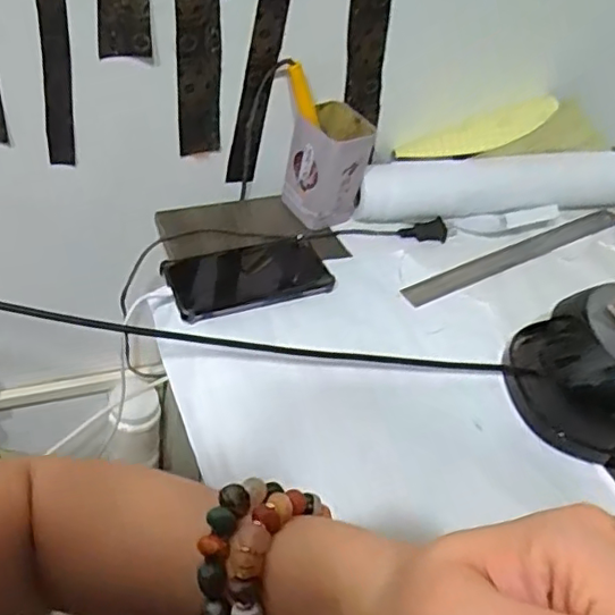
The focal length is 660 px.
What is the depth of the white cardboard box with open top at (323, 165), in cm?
72.6
